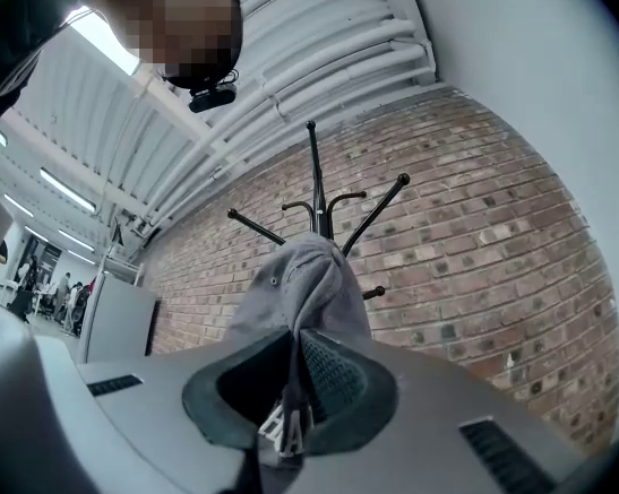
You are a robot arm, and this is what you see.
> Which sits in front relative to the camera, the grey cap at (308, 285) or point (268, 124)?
the grey cap at (308, 285)
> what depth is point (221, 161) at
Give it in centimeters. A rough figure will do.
approx. 120 centimeters
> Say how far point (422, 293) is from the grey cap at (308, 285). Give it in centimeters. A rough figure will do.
approx. 48 centimeters
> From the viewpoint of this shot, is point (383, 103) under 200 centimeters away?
yes
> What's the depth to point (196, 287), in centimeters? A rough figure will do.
approx. 98 centimeters
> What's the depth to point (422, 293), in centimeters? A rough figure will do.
approx. 44 centimeters
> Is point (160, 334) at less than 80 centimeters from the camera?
no
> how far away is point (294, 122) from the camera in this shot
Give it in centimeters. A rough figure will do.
approx. 103 centimeters
